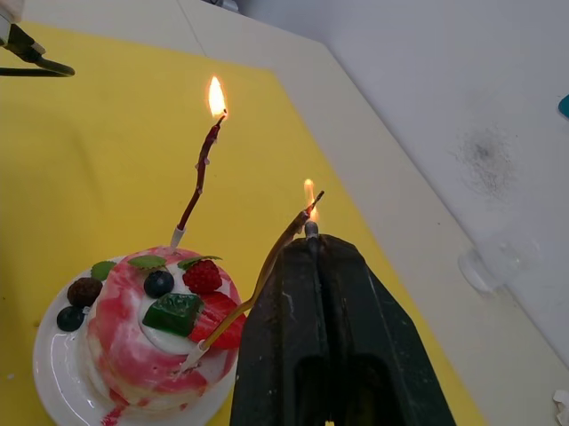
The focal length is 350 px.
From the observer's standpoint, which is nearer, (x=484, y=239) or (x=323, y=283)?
(x=323, y=283)

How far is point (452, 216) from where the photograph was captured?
23.91 inches

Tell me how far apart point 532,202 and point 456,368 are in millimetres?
295

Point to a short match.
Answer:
[315, 200]

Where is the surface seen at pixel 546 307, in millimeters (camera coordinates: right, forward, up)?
(394, 516, -146)

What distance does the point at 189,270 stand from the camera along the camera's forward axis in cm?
17.9

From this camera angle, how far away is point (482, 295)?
0.504 m

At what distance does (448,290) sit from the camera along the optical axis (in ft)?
1.524

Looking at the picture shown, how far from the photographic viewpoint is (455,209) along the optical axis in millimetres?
600

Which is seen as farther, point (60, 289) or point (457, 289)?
point (457, 289)

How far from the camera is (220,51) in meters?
0.508

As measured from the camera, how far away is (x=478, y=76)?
553 millimetres

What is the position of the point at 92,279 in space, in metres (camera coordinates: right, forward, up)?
(-0.109, 0.196, -0.039)

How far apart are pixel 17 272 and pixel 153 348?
12.3cm

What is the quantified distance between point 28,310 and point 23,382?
41 millimetres

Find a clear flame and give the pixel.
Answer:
(217, 97)

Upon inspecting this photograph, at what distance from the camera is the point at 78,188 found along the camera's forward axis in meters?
0.267

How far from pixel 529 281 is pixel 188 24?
0.644m

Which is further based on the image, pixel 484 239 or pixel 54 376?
pixel 484 239
